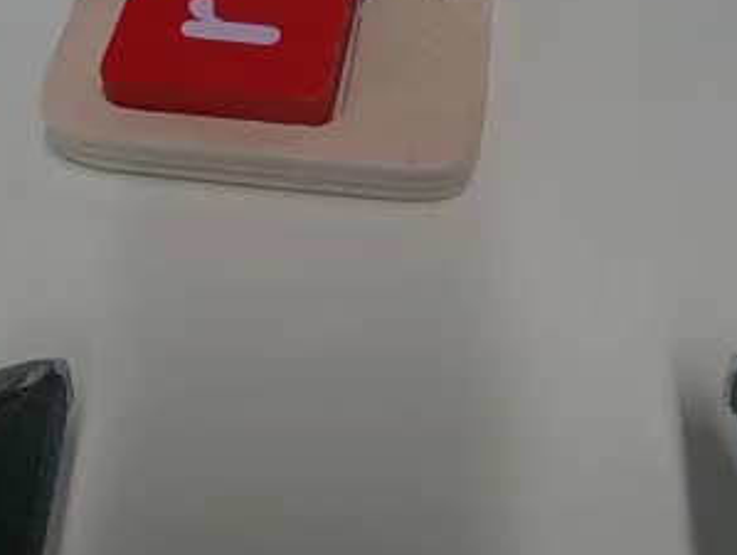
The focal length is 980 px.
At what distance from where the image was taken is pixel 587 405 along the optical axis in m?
0.114

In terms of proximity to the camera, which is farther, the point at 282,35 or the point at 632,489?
the point at 282,35

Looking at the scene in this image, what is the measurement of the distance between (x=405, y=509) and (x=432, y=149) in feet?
0.153

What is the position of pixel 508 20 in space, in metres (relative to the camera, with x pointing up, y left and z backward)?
(0.039, -0.021, -0.149)

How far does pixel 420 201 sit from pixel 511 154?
15mm

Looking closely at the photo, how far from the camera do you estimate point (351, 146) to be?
0.415 feet

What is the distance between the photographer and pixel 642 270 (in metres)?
0.125

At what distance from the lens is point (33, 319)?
0.389 feet

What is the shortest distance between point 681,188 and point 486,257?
0.029 meters

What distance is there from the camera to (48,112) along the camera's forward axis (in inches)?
5.13

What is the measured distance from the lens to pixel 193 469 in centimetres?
10.9

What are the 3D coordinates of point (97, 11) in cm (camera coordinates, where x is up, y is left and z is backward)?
(3.9, 3.9, -14.0)

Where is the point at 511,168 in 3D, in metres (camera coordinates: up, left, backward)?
(0.015, -0.019, -0.133)

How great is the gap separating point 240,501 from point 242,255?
0.033 meters

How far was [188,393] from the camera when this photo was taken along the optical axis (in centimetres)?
11.4

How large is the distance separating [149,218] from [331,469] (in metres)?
0.043

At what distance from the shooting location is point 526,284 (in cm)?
12.3

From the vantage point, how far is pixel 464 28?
5.47 inches

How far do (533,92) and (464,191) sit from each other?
0.82 inches

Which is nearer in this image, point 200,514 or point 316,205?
point 200,514
